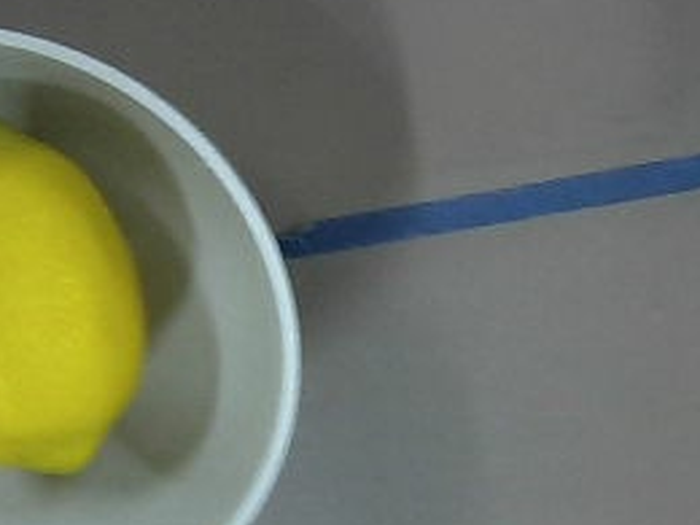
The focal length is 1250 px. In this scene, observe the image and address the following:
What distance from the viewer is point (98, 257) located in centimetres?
31.3

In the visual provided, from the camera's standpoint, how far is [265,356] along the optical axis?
31.1 cm

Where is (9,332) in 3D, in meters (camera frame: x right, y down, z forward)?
(-0.079, 0.017, 0.301)

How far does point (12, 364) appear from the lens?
0.302 meters

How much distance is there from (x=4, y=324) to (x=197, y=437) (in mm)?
71

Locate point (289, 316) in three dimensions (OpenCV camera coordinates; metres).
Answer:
(-0.014, 0.012, 0.287)

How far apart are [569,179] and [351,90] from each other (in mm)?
65

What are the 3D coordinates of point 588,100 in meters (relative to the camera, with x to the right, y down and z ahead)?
(0.066, -0.045, 0.343)

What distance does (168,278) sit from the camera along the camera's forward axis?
1.174ft

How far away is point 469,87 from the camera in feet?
1.129

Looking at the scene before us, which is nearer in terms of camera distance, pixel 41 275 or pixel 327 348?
pixel 41 275

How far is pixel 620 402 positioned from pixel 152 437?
136mm

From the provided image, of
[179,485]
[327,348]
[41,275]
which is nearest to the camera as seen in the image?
[41,275]

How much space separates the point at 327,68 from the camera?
34.5 centimetres

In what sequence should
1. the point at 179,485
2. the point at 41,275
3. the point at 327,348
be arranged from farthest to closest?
1. the point at 327,348
2. the point at 179,485
3. the point at 41,275

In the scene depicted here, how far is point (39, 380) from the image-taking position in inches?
11.96

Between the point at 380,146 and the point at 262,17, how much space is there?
0.154 ft

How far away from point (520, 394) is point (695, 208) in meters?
0.074

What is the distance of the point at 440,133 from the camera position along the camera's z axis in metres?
0.347

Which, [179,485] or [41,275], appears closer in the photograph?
[41,275]

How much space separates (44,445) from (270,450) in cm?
5.8

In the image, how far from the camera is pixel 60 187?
0.313 m

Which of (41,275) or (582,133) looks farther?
(582,133)
